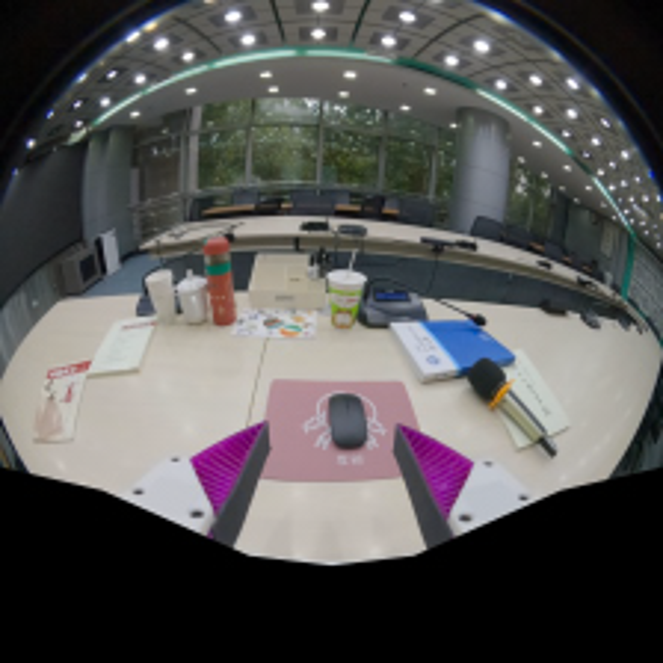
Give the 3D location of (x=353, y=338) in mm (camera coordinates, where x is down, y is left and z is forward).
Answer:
(20, -53, 627)

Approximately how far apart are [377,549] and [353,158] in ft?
18.613

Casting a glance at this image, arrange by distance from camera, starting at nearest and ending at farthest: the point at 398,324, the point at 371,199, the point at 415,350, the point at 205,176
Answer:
1. the point at 415,350
2. the point at 398,324
3. the point at 371,199
4. the point at 205,176

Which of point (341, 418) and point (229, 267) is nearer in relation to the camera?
point (341, 418)

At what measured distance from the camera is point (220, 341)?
581mm

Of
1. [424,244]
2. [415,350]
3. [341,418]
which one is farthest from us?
[424,244]

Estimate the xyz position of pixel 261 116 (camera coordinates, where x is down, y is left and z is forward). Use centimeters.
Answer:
(-419.4, 137.5, 359.1)

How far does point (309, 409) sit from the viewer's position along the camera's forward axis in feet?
1.411

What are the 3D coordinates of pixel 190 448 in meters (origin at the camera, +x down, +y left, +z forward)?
(0.185, 0.222, 0.332)

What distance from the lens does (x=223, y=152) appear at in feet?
12.695

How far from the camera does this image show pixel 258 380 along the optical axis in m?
0.484

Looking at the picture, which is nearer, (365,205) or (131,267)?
(365,205)

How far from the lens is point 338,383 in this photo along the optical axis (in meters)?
0.491

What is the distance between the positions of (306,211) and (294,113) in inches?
124.78

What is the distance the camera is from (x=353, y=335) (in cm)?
63.9

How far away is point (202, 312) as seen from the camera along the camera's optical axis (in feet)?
2.038

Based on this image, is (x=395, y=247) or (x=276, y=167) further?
(x=276, y=167)

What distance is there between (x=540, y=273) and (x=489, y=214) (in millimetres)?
1879

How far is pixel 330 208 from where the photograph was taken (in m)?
2.557

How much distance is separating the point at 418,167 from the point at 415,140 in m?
0.652

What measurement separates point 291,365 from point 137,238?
5980 millimetres

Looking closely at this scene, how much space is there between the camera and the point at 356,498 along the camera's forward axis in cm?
29.6

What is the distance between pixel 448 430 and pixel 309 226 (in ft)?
5.369
